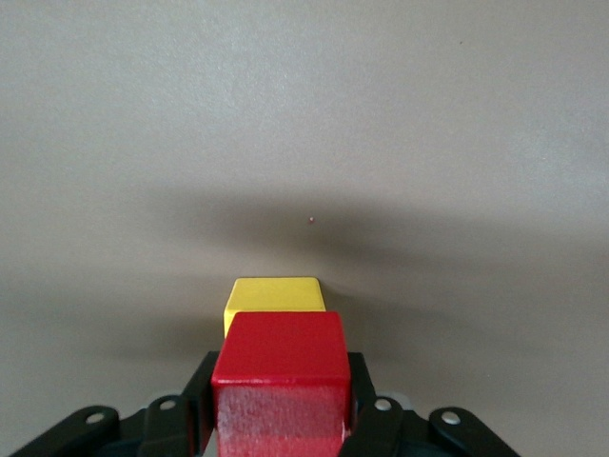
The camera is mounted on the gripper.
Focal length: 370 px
Can you measure the point at [115, 279] to the point at [314, 65], in mm? 168 mm
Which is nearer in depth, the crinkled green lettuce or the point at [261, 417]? Not in view
Depth of the yellow block from the viewer, in mm? 200 mm
what's the real distance the point at [535, 269] to the point at [41, 225]
(in mm) 300 mm
